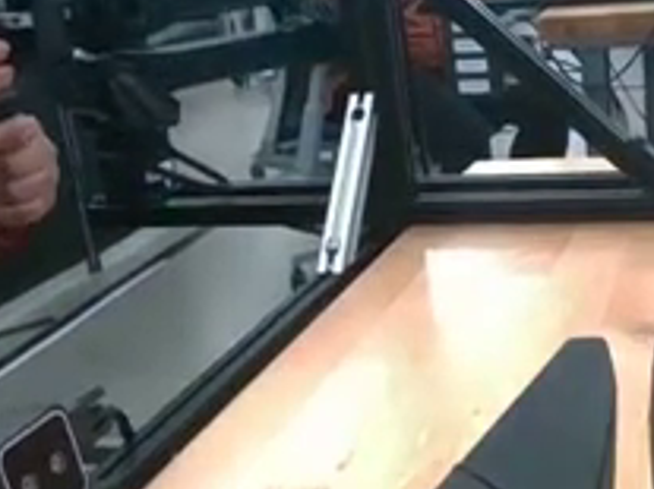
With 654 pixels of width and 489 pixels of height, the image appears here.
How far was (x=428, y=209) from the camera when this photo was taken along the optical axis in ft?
2.92

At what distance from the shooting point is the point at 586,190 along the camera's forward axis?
33.78 inches

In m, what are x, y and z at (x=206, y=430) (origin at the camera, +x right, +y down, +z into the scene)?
(-0.060, 0.099, 0.573)

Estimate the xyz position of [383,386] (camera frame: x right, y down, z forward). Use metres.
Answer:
(0.034, 0.080, 0.586)

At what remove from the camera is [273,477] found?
507mm

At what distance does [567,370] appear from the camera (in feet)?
0.31

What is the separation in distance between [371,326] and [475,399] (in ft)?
0.47

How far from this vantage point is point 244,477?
0.51 m

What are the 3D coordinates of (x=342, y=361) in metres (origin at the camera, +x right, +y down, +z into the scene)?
(0.012, 0.070, 0.631)

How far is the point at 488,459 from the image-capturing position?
75 mm

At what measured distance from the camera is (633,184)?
0.84 metres

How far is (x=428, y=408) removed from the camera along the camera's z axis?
0.55 metres

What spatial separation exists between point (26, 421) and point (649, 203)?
52.3 centimetres

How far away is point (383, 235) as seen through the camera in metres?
0.87
